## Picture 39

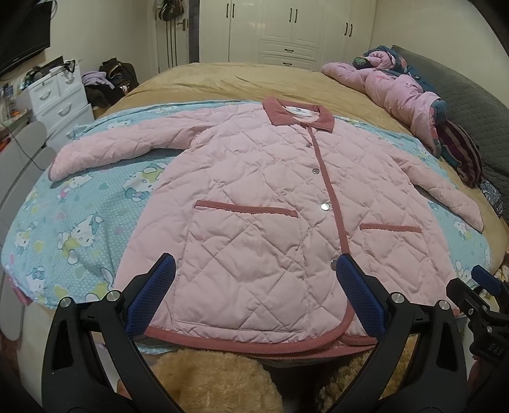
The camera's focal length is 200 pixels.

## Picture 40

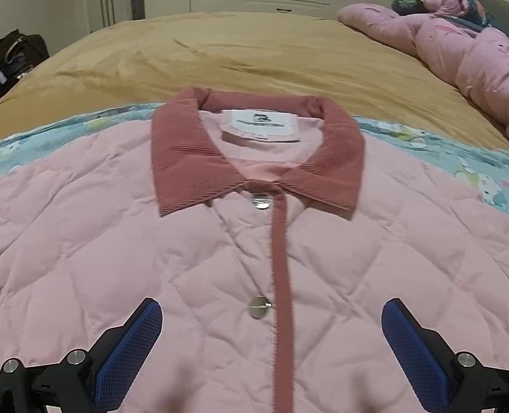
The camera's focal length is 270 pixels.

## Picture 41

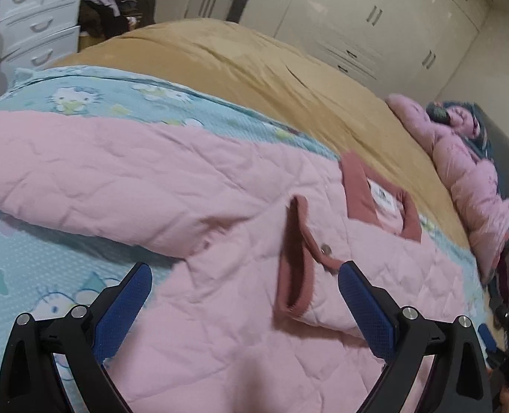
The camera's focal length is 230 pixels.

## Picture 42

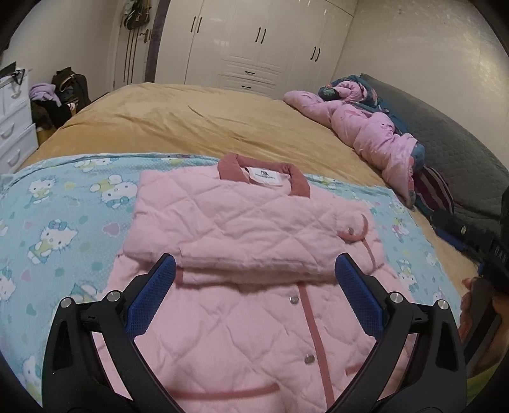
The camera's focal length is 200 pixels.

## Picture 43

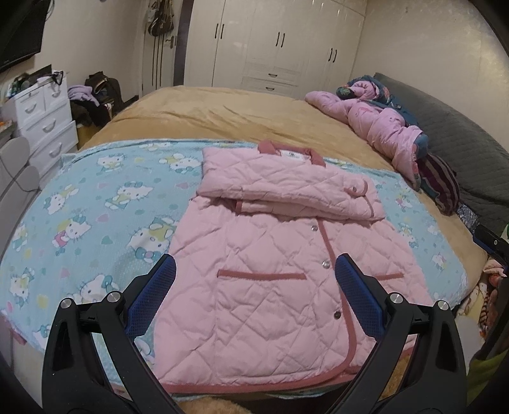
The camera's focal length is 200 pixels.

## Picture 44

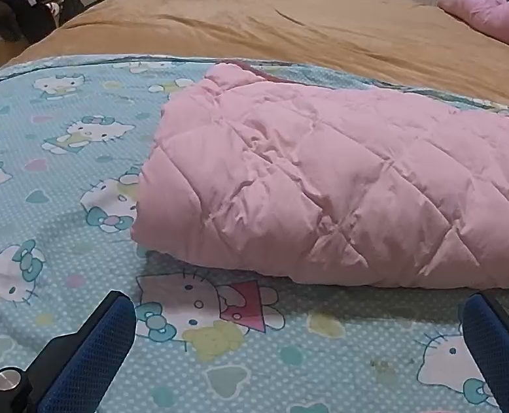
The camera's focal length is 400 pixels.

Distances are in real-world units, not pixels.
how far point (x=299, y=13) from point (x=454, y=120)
Around 94.2 cm, point to point.
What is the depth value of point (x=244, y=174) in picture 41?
Roughly 27.6 cm.
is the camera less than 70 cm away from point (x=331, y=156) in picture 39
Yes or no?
Yes
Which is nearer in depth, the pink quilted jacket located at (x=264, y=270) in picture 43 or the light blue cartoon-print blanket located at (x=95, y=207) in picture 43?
The pink quilted jacket is closer.
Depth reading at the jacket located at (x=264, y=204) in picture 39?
Maybe 28.4 cm.
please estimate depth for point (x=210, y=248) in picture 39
22.7 cm or so.
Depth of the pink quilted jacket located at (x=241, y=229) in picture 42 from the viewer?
I'd estimate 28.3 cm.
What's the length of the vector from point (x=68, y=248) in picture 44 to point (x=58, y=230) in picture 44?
About 2.3 cm, straight-line.
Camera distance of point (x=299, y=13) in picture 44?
It's roughly 118.8 cm from the lens.
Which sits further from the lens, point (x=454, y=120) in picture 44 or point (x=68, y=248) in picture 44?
Point (x=454, y=120) in picture 44 is deeper.
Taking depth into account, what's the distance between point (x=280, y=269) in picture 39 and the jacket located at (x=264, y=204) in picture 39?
That's roughly 10.2 cm.
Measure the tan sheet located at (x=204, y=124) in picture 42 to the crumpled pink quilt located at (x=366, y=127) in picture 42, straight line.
Somewhere around 83.5 cm.
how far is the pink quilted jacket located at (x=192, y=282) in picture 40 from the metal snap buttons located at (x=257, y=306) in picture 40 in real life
About 4.7 cm, straight-line.
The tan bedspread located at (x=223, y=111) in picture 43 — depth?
The depth is 97.2 cm.
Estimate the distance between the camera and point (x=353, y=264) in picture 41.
10.5 cm.
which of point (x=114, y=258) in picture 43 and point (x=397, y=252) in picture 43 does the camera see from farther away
I think point (x=397, y=252) in picture 43.
